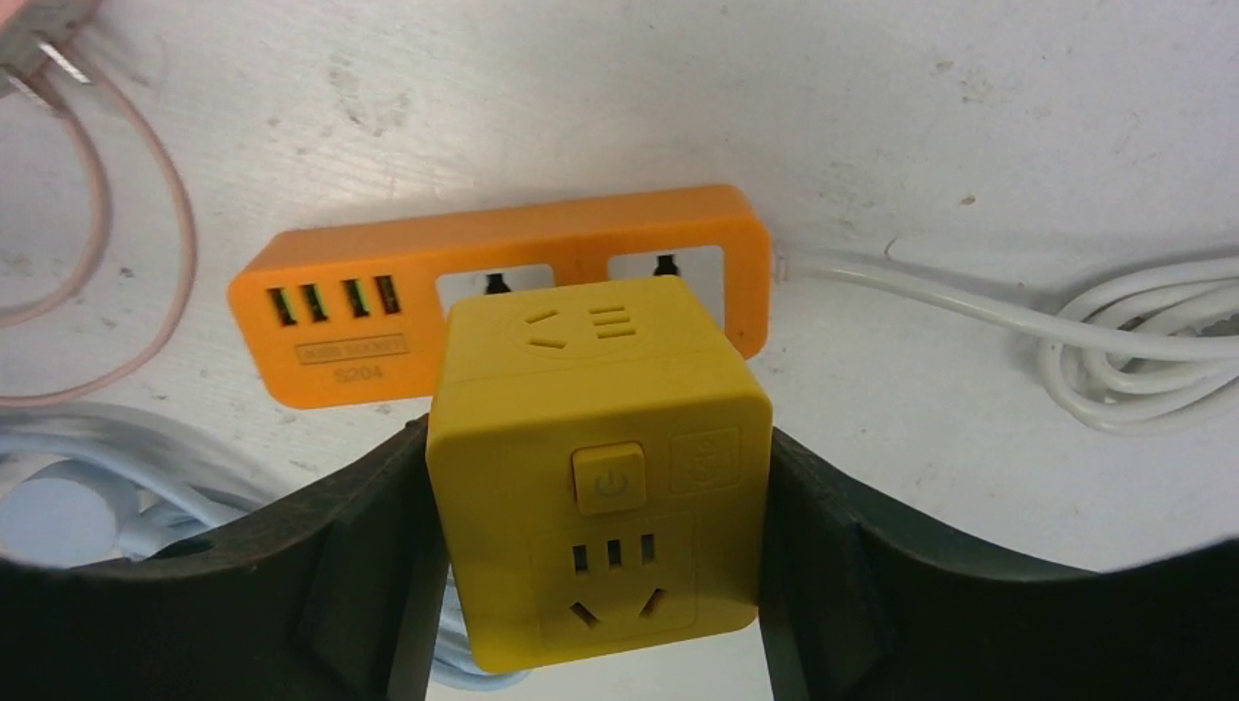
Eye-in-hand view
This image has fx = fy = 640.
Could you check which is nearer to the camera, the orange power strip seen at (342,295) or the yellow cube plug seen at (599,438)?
The yellow cube plug.
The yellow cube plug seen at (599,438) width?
0.056 m.
